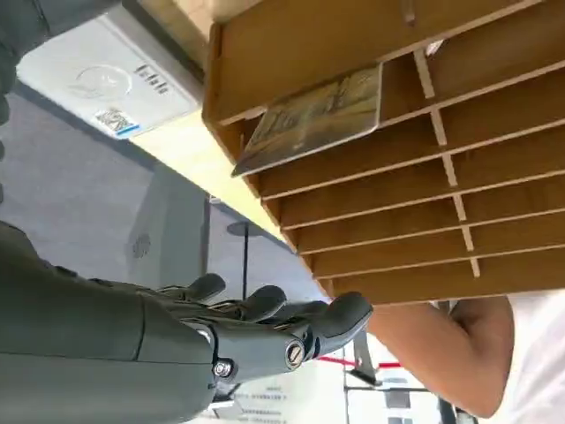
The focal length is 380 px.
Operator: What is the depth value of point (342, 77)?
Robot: 16.4 cm
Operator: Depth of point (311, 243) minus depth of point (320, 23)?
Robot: 7.1 cm
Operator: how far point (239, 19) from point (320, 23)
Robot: 5.7 cm
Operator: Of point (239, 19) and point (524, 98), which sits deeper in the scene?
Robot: point (239, 19)
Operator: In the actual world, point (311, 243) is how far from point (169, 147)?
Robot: 16.6 cm
